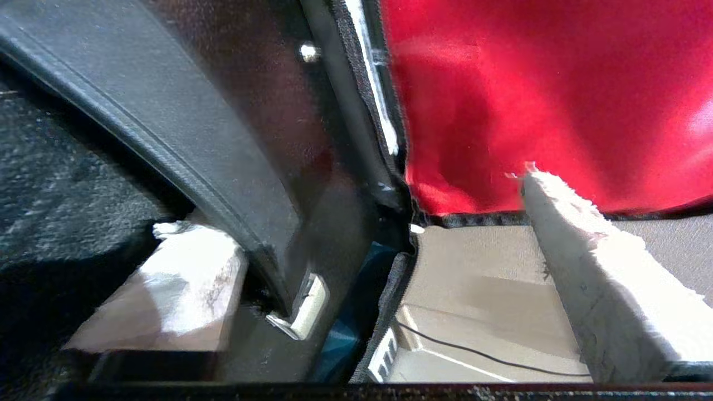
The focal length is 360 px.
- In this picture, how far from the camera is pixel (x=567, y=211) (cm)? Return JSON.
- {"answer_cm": 8.9}
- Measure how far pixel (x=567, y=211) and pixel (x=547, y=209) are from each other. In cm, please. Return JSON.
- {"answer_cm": 0.7}
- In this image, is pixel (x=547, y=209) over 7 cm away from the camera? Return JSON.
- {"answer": true}
